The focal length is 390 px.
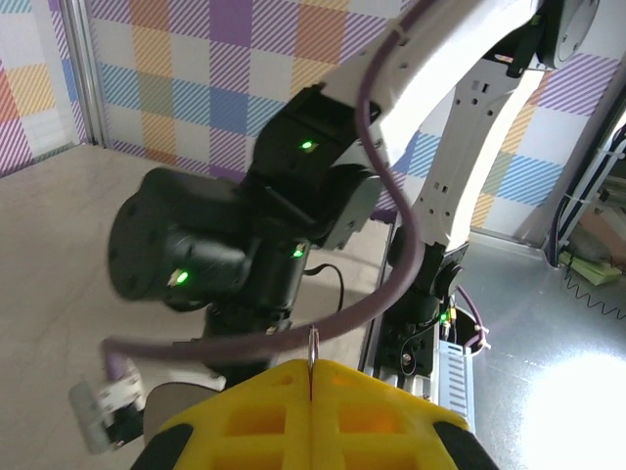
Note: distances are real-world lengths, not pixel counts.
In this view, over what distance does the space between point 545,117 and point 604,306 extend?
1.071 ft

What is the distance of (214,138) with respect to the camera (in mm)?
860

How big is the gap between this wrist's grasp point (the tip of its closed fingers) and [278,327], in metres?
0.165

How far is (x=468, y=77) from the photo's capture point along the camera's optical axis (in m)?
0.360

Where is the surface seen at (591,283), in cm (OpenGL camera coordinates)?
(49.4, -8.2, -66.1)

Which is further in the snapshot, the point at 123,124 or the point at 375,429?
the point at 123,124

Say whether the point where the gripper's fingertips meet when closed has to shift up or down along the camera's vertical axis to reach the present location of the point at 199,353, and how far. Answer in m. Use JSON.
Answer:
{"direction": "down", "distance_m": 0.020}

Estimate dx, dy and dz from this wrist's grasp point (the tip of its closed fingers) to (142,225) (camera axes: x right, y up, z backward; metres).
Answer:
(-0.082, 0.040, -0.096)

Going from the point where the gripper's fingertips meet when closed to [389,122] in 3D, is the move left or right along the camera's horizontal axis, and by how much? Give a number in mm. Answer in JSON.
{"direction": "right", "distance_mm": 49}

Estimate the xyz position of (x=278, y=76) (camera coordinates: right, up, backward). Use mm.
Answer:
(-57, 313, -751)

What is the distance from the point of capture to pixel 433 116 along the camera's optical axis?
2.303 ft

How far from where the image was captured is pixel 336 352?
1.575 ft

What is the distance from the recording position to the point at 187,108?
2.765 ft

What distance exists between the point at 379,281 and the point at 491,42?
0.395 m

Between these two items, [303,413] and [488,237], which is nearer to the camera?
[303,413]

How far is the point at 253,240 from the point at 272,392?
15.6 cm

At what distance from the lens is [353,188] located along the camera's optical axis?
0.218m

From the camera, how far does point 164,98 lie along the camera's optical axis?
84.5 cm

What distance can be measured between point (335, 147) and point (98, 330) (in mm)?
395

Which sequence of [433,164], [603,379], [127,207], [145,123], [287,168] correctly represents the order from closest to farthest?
[127,207], [287,168], [433,164], [603,379], [145,123]

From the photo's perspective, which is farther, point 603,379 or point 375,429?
point 603,379

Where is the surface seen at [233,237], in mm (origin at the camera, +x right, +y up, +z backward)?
(-41, -1, -214)

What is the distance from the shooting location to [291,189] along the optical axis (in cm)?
23.0

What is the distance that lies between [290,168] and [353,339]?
332 millimetres

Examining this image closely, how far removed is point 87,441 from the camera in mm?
199

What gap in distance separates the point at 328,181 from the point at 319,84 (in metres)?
0.078

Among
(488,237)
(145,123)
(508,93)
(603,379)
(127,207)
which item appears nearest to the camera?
(127,207)
